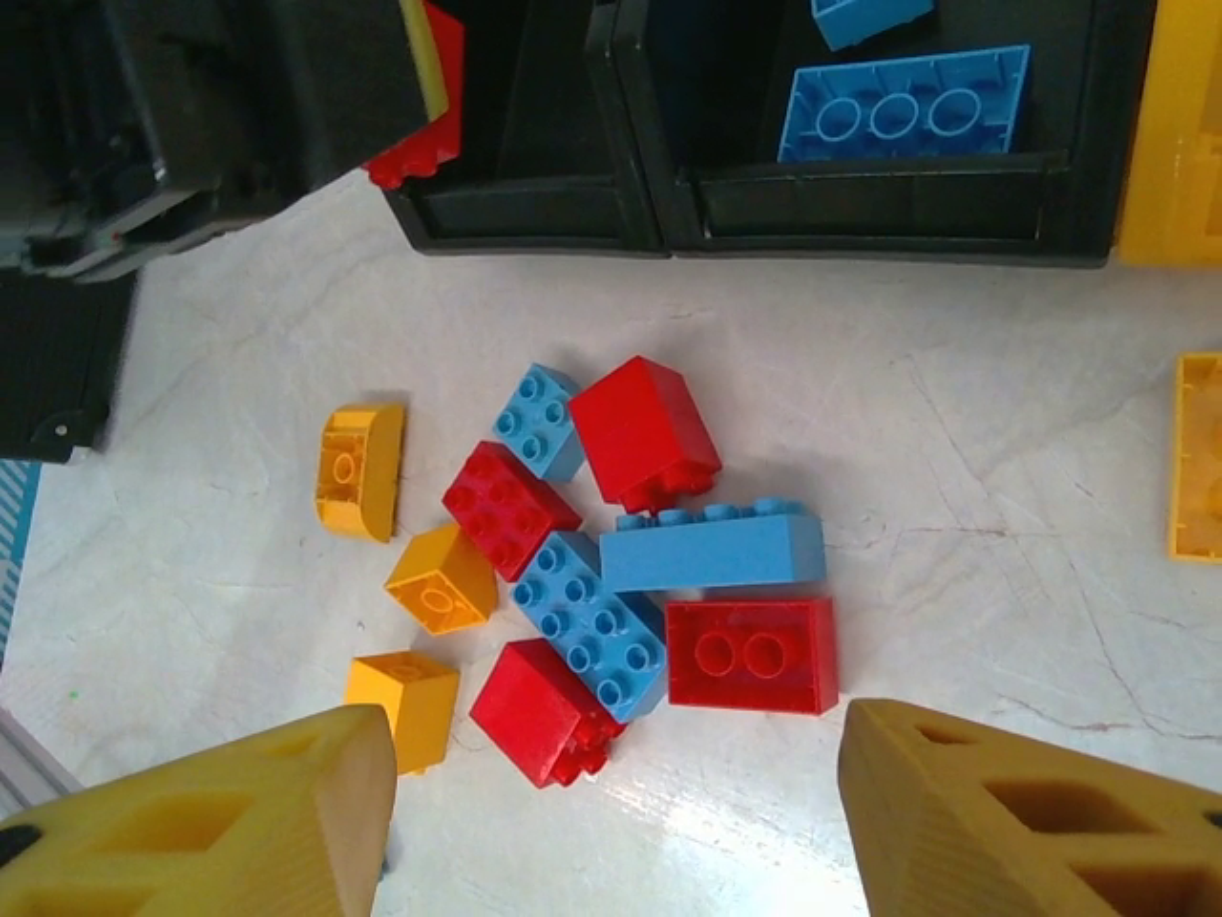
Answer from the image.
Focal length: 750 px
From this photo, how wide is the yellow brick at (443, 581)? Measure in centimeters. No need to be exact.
5 cm
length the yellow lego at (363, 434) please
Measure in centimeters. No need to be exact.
6 cm
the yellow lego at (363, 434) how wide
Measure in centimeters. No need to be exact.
4 cm
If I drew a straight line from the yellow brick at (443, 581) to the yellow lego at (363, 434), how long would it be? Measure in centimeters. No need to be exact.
8 cm
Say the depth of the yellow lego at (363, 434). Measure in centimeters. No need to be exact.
33 cm
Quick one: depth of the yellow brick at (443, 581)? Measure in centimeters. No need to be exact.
30 cm
